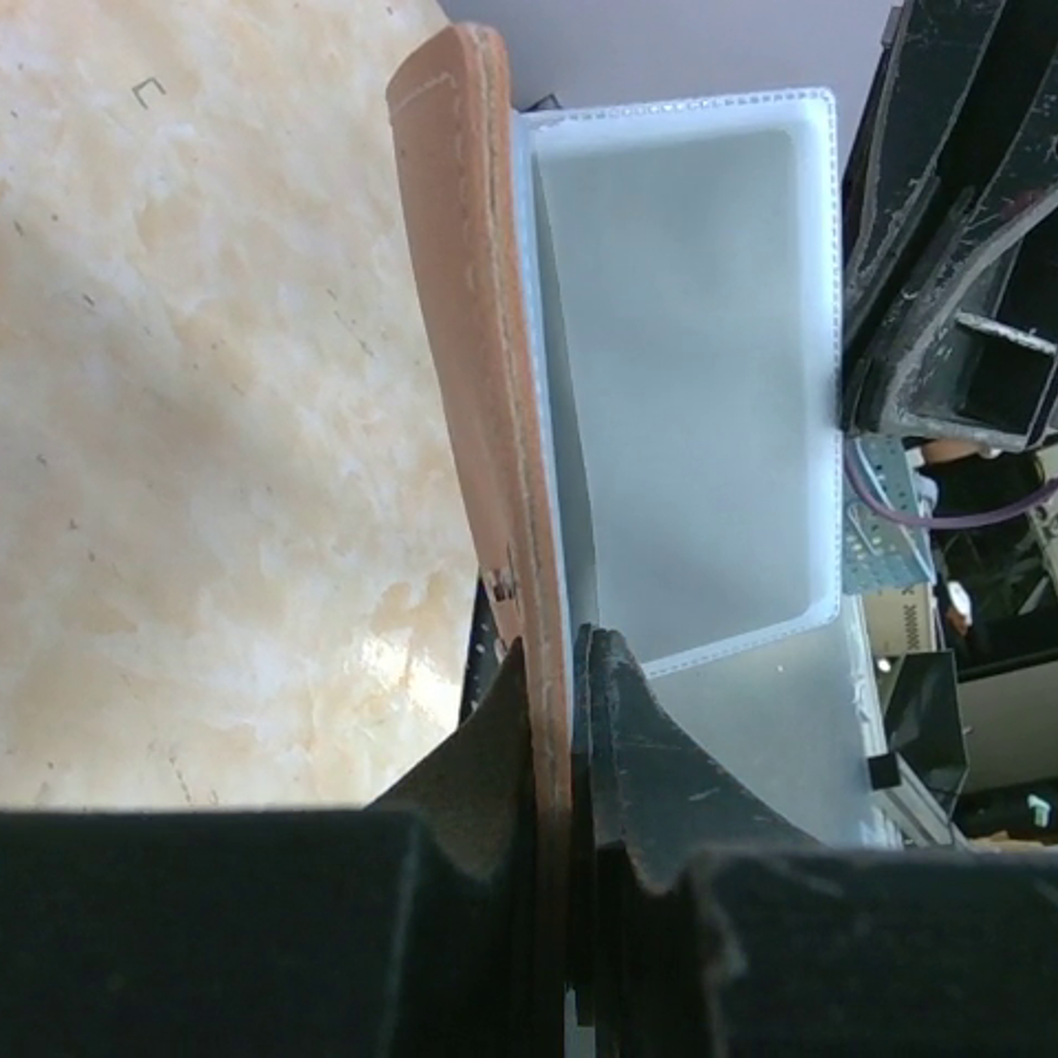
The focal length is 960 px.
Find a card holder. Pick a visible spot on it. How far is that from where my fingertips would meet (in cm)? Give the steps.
Where the fingertips would meet: pixel (573, 653), depth ≈ 14.9 cm
Card holder: pixel (677, 192), depth ≈ 15.1 cm
Ahead = object depth - fingertip depth = 15.1 - 14.9 = 0.2 cm
Right of the fingertips ≈ 1.7 cm
Down from the fingertips ≈ -7.3 cm
Total distance = sqrt(ahead^2 + right^2 + down^2) = sqrt(0.2^2 + 1.7^2 + (-7.3)^2) = 7.5 cm
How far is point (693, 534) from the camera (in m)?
0.170
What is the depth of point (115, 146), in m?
0.290
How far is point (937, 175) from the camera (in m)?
0.199
